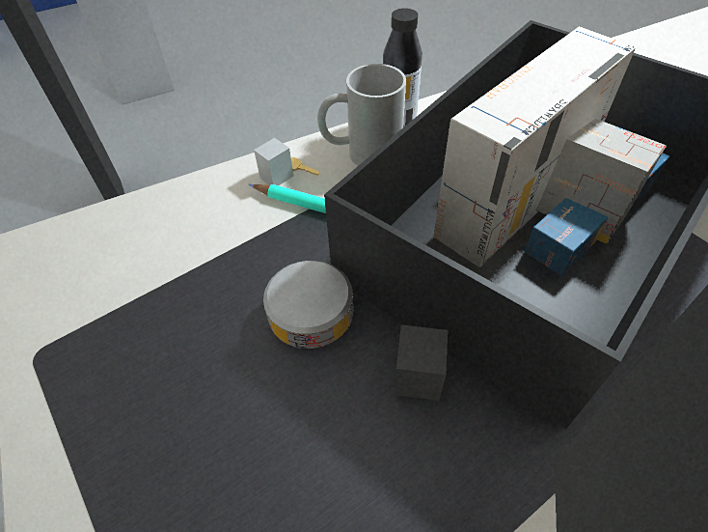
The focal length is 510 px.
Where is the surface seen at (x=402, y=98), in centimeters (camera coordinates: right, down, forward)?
(5.5, -19.0, 58.4)

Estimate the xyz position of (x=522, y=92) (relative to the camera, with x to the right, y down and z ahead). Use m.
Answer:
(0.152, -0.157, 0.468)

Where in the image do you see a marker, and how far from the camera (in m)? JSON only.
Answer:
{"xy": [292, 196], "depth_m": 0.596}

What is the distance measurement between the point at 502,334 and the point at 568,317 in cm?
13.0

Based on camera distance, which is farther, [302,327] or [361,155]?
[361,155]

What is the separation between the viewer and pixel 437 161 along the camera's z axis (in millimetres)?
596

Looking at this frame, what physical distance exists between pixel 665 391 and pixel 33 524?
446mm

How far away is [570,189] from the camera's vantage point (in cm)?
53.7

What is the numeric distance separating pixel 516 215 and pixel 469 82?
0.155 m

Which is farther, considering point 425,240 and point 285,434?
point 425,240

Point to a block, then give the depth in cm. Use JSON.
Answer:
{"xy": [274, 162], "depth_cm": 60.2}

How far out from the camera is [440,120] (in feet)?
1.793

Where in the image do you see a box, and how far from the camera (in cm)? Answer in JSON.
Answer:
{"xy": [522, 140], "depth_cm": 42.6}

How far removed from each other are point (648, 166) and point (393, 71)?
0.954 feet

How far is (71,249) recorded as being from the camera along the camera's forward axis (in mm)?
574

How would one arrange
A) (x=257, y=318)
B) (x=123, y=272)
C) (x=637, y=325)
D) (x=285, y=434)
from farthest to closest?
(x=123, y=272) > (x=257, y=318) > (x=285, y=434) > (x=637, y=325)

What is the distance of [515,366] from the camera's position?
42.3 centimetres

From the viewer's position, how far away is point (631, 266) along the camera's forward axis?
1.757 feet

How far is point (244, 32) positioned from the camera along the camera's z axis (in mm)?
2616

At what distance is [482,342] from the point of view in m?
0.431
